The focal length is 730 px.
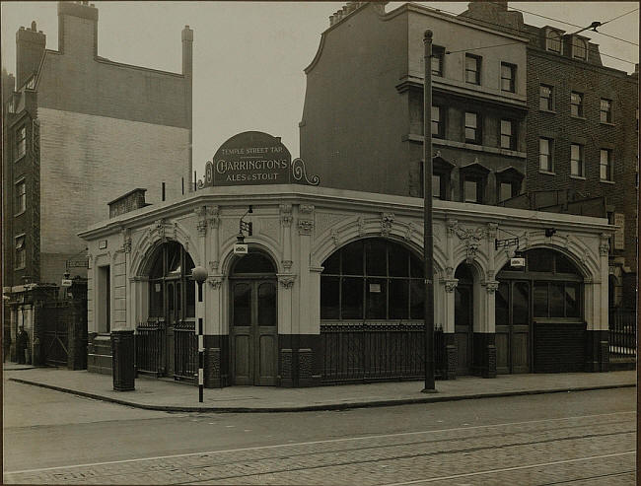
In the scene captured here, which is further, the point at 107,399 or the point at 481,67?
the point at 481,67

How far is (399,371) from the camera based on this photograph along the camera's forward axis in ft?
65.4

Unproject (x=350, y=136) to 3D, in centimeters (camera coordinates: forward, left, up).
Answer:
(1928, -79, 281)

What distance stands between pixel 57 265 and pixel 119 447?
1970 cm

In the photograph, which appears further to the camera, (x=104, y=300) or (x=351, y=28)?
(x=104, y=300)

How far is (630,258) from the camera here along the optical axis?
13.3 metres

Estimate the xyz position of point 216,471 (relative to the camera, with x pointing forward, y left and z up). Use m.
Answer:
(8.75, 1.25, -2.74)

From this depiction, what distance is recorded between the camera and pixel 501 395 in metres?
17.6

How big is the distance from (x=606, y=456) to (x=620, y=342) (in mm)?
14178

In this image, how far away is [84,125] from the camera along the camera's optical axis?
49.9ft

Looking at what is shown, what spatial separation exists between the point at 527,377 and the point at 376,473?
14.0 metres

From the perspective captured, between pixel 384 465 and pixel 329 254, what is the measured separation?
1000cm

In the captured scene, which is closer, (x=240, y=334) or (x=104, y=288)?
(x=240, y=334)

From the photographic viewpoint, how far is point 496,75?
20.5m

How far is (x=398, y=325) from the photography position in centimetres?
2000

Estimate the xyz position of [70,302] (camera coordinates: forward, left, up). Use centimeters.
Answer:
(2677, 916, -217)

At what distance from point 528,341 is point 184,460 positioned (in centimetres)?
1552

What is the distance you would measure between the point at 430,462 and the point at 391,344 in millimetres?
10560

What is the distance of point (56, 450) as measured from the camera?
10211 mm

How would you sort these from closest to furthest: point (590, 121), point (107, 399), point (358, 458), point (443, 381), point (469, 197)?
point (358, 458) → point (590, 121) → point (107, 399) → point (443, 381) → point (469, 197)

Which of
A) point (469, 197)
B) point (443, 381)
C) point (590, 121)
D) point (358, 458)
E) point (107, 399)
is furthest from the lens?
point (469, 197)

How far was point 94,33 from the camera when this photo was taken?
310 inches

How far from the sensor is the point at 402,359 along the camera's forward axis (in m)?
20.0
